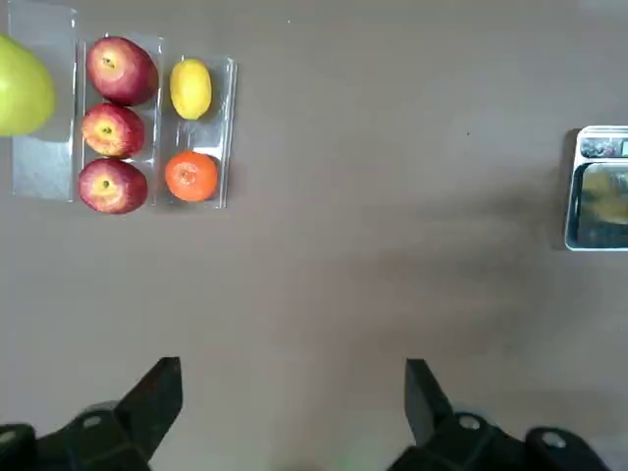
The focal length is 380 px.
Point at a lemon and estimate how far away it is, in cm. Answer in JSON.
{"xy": [189, 88], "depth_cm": 53.1}
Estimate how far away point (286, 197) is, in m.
0.636
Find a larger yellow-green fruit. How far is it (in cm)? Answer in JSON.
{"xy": [23, 86], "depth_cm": 40.6}
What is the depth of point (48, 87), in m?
0.439
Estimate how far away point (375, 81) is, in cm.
60.7
